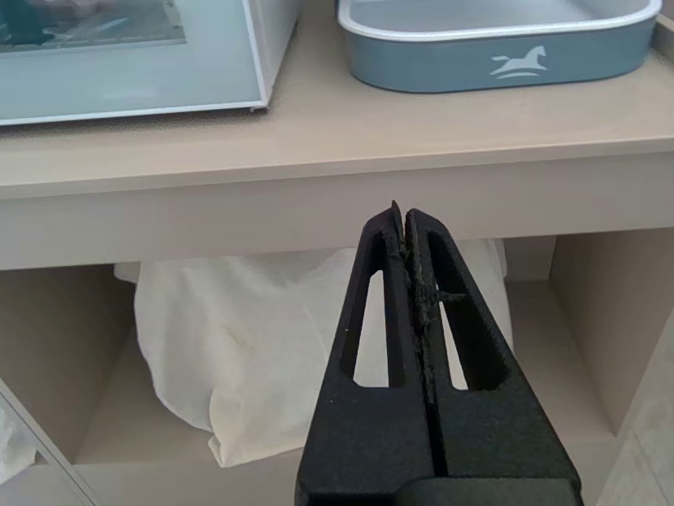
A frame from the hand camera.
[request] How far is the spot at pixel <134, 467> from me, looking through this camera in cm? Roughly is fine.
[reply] 81 cm.
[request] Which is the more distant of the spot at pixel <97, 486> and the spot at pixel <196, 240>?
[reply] The spot at pixel <97, 486>.
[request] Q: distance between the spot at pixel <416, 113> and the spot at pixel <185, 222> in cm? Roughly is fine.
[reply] 24 cm.
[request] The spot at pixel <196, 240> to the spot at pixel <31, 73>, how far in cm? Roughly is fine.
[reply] 22 cm.
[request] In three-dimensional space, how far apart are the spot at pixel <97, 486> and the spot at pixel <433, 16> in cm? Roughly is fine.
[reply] 86 cm.
